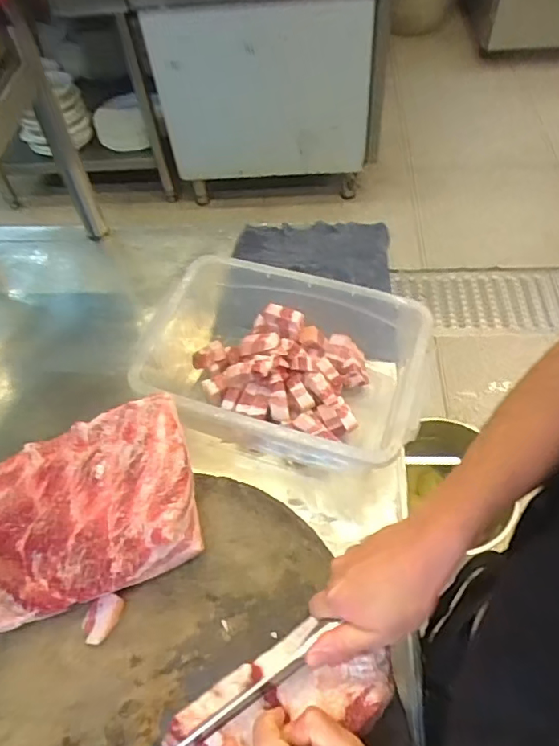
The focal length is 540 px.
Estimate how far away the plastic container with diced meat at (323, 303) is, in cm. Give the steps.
Edges: (139, 340), (421, 409)
Real size ≈ 35.8 cm
Size in pixels = √((421 − 139)² + (409 − 340)²) = 290 px
Depth = focal length × real size / size in pixels = 540 × 35.8 / 290 = 66.7 cm
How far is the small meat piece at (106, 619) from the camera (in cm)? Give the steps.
Edges: (117, 594), (86, 644)
Real size ≈ 5.4 cm
Size in pixels = √((117 − 86)² + (644 − 594)²) = 59 px
Depth = focal length × real size / size in pixels = 540 × 5.4 / 59 = 49.4 cm
